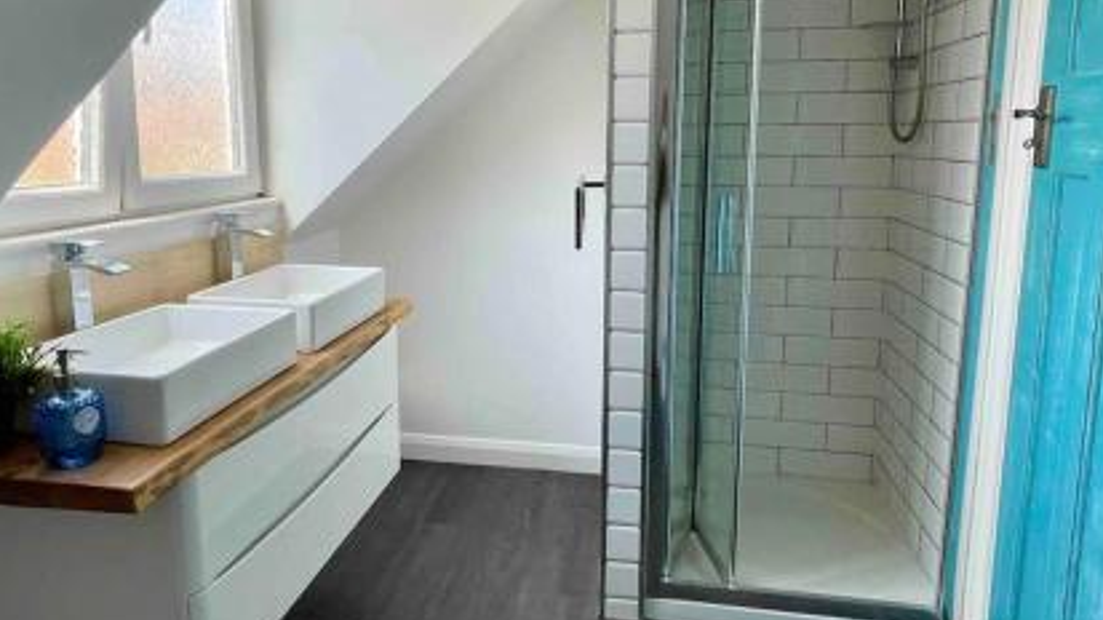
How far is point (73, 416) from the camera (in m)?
1.106
